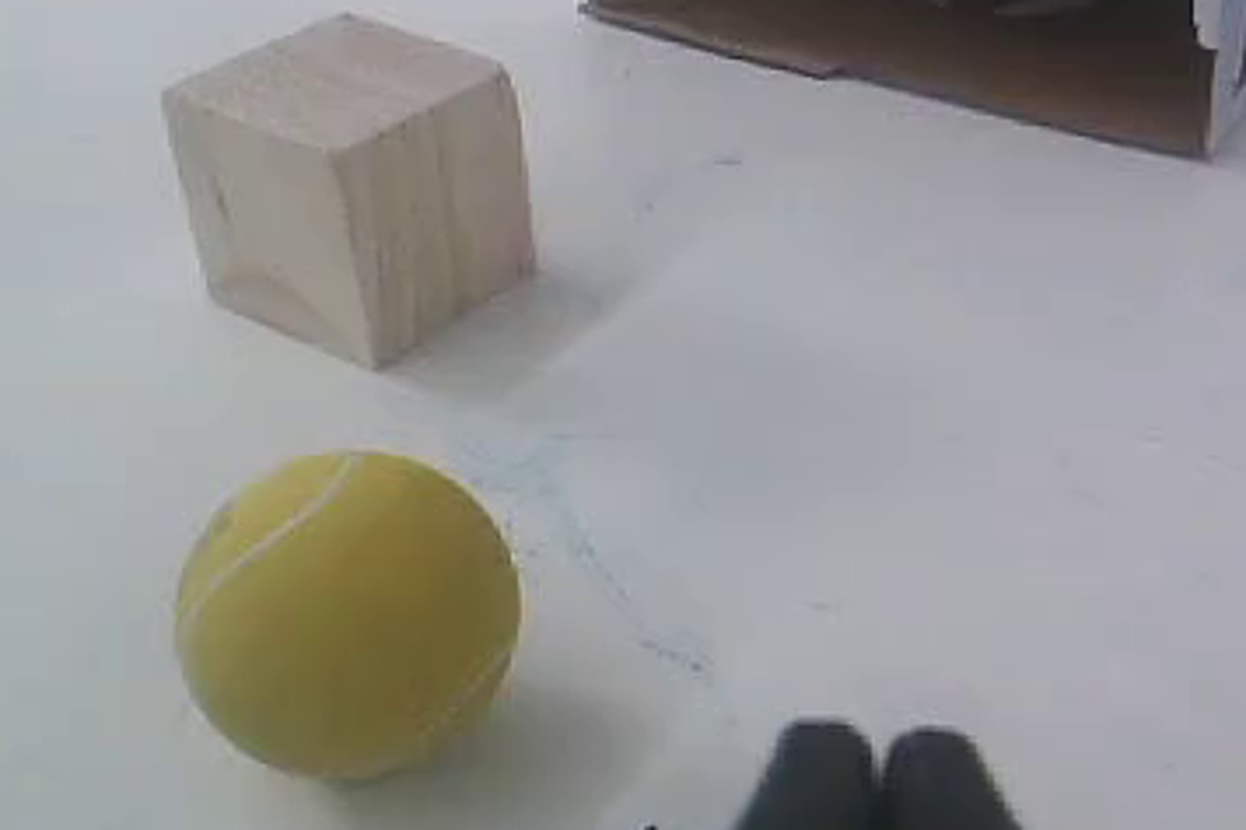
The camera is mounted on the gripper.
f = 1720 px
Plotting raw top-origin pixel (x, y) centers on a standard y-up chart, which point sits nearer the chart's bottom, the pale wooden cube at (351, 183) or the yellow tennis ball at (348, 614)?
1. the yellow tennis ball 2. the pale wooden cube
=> 2
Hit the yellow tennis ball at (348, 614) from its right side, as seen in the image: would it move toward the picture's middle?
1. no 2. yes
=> 1
